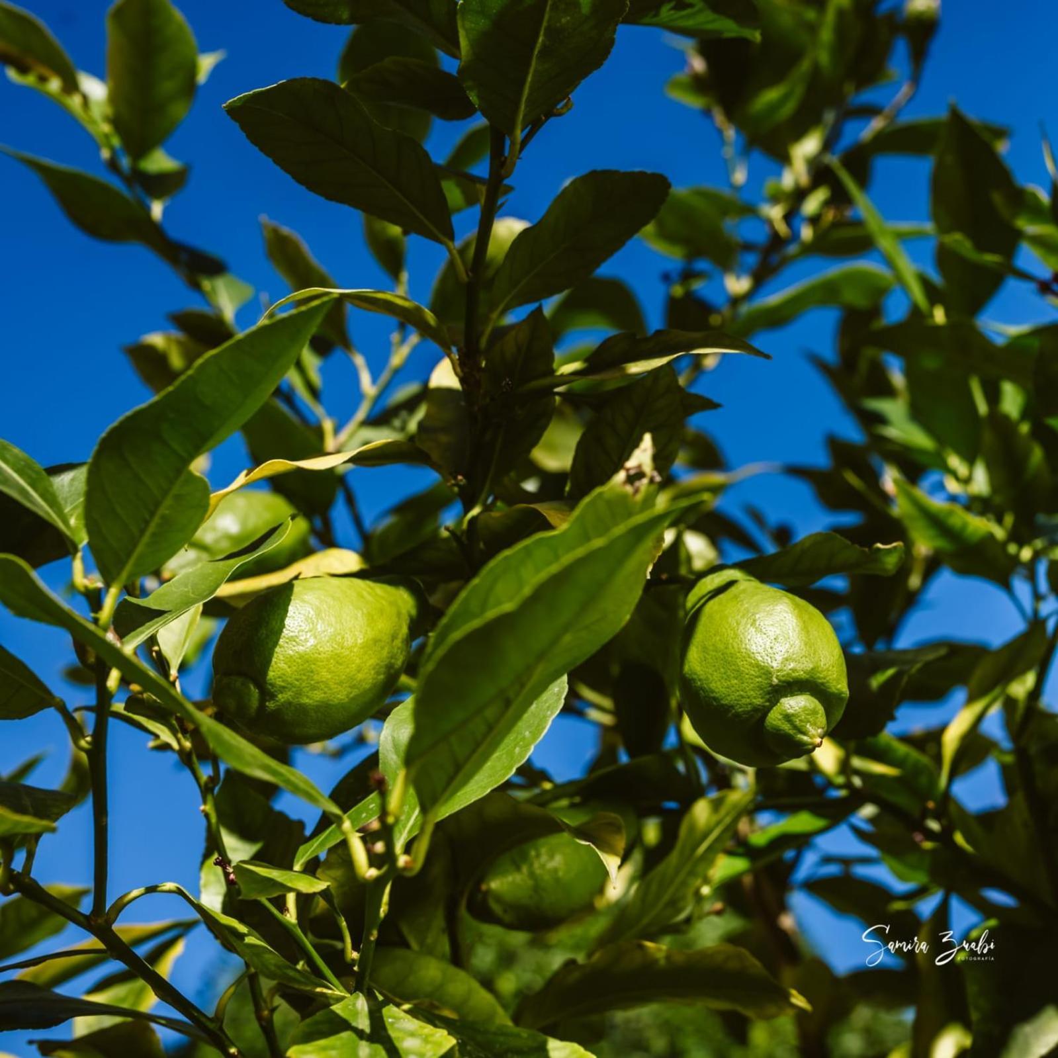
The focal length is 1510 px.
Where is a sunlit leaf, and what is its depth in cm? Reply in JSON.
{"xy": [176, 438], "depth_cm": 46.2}
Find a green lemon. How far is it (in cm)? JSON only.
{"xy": [312, 657], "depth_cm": 50.9}
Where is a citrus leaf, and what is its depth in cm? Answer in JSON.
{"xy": [525, 641], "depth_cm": 40.5}
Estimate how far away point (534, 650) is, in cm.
40.9
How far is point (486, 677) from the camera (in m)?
0.410
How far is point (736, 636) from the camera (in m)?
0.518
